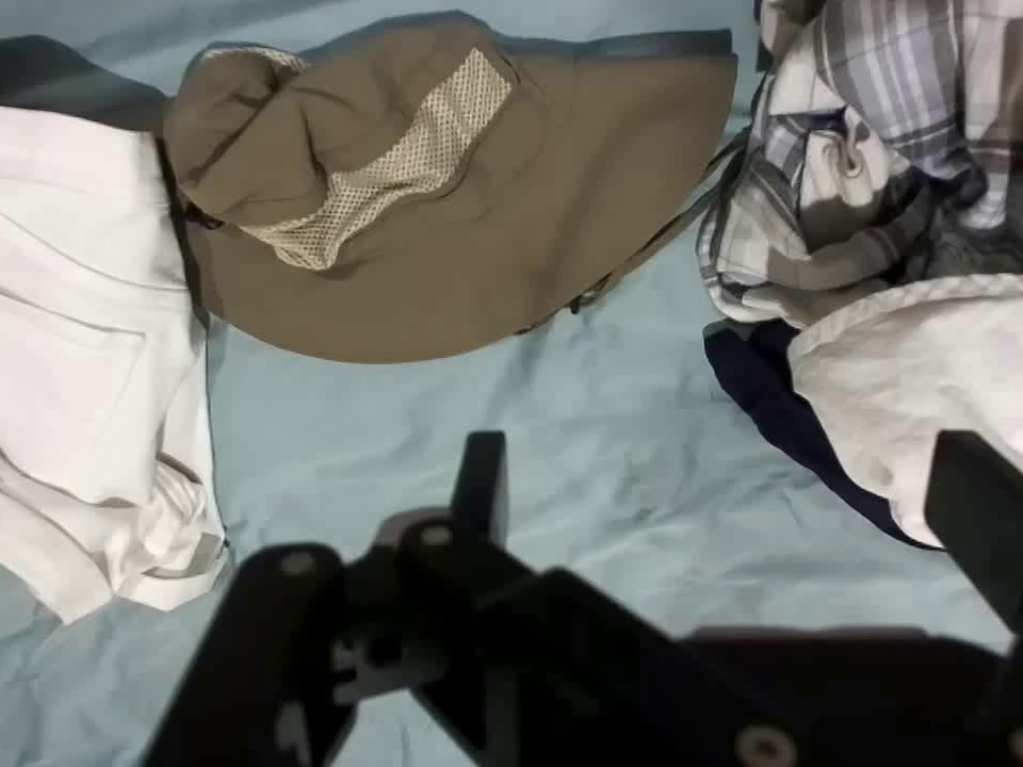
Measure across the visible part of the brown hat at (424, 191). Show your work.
Real span ≈ 27.3 cm
Endpoints: (206, 218), (709, 156)
Span in pixels = √((709 - 206)² + (218 - 156)²) = 507 px
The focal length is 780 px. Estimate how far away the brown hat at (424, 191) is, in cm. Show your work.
Depth = focal length · real span / span in pixels = 780 · 27.3 / 507 = 42.0 cm
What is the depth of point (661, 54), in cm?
40.3
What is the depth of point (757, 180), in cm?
41.5
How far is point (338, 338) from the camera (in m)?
0.51
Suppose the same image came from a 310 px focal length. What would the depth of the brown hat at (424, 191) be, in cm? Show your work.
Depth = focal length · real span / span in pixels = 310 · 27.3 / 507 = 16.7 cm
